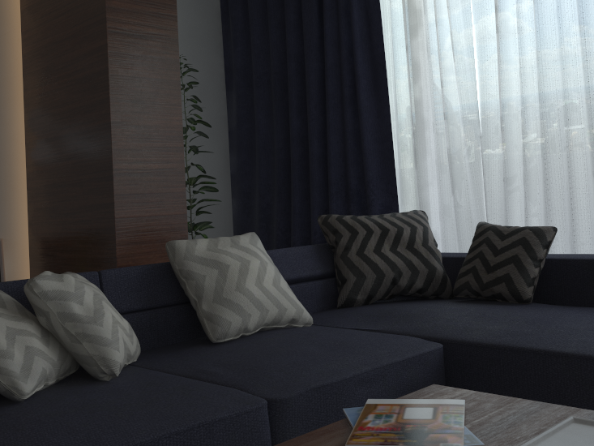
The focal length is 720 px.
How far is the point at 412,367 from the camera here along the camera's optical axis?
2.39m

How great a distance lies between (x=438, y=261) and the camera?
3.45 meters

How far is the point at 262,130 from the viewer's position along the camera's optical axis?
209 inches

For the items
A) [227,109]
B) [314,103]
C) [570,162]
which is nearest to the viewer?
[570,162]

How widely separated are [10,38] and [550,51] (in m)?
3.31

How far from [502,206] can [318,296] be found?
135cm

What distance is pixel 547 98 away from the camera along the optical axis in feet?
12.3

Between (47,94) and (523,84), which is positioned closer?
(523,84)

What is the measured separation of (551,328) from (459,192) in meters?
1.77

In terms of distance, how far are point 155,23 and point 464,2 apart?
1.79 m

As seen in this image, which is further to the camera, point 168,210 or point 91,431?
point 168,210

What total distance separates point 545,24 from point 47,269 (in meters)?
3.17

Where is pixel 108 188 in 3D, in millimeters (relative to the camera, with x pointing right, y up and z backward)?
(-993, 183, -3784)

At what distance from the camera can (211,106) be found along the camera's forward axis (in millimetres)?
5496

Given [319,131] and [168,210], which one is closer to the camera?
[168,210]

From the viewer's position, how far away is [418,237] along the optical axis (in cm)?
348

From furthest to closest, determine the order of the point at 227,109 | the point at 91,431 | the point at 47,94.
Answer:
the point at 227,109 > the point at 47,94 > the point at 91,431

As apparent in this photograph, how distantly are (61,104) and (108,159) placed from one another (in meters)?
0.62

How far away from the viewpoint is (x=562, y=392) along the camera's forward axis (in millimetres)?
2274

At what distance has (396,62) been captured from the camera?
447 centimetres

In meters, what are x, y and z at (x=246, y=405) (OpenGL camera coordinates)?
(-0.13, -0.47, -1.92)

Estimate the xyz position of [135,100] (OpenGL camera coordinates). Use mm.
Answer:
(-871, 659, -3840)

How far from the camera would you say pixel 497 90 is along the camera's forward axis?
13.2 feet
